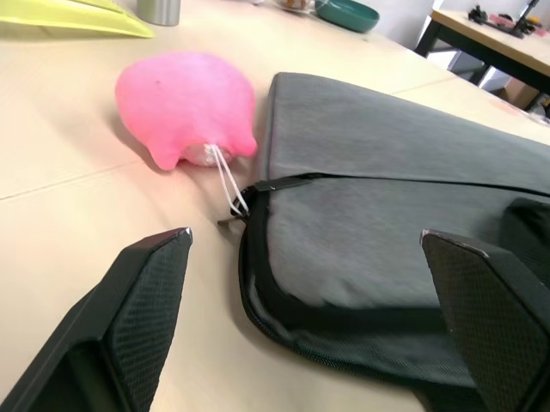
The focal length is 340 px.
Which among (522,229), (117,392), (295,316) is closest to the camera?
(117,392)

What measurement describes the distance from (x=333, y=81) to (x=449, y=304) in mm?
271

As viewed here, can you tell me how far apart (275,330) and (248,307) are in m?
0.015

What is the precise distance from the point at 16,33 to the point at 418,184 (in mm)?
414

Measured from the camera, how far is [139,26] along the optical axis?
37.3 centimetres

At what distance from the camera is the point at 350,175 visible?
0.696 ft

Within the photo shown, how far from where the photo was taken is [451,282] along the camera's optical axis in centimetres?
8.5

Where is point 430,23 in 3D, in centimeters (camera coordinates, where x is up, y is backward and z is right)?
(61.1, -111.9, 51.8)

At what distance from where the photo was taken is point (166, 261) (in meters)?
0.081

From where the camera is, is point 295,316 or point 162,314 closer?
point 162,314

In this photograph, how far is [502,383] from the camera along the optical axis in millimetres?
66

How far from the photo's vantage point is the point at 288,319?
0.143 metres

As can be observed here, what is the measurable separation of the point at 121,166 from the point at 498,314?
0.229 meters

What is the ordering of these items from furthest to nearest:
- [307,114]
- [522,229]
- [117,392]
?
[307,114] → [522,229] → [117,392]

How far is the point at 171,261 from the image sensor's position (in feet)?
0.279

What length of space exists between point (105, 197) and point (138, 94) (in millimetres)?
69

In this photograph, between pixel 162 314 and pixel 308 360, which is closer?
pixel 162 314

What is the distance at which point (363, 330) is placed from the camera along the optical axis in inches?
5.61

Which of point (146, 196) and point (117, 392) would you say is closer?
point (117, 392)

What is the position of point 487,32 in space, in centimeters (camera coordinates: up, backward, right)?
(53.2, -102.0, 65.0)

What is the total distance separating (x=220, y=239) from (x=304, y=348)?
82mm

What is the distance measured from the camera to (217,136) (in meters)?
0.215

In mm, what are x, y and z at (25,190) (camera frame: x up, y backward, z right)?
(9, -197, -148)
